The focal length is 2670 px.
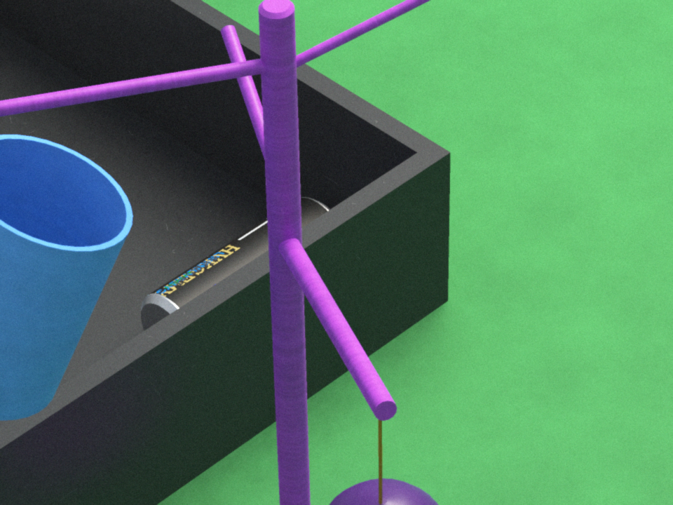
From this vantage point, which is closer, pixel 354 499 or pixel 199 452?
pixel 354 499

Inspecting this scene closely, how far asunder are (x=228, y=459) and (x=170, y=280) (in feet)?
0.53

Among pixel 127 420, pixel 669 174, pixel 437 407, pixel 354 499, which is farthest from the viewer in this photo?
pixel 669 174

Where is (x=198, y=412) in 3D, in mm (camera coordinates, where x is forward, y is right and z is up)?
(1530, -79, -91)

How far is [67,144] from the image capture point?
1.79 meters

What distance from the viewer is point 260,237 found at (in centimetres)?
163.4

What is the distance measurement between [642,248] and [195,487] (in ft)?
1.13

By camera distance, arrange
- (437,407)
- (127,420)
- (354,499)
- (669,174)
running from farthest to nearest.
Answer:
(669,174) > (437,407) > (127,420) > (354,499)

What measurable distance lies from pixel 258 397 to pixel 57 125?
324mm

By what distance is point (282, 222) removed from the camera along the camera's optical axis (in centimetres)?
128.1

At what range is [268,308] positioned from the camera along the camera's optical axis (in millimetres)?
1531

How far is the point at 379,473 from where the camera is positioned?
3.960ft

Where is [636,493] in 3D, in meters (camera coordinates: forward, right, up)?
(1.545, 0.174, -0.139)

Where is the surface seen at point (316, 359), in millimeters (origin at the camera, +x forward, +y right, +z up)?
(1594, -12, -64)

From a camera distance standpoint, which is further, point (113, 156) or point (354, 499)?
point (113, 156)

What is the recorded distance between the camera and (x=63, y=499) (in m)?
1.48

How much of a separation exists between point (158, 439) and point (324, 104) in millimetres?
251

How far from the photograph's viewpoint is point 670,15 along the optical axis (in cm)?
189.2

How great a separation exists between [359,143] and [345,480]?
0.21 metres

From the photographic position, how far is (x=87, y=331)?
5.417 feet

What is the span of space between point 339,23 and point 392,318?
1.077ft

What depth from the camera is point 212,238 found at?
1714 millimetres
